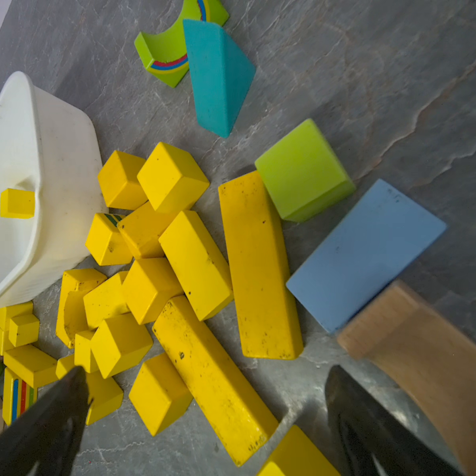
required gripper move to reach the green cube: right: 4.1cm; up: 5.9cm; forward: 5.1cm
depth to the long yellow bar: 15.7cm
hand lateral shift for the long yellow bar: right: 0.4cm
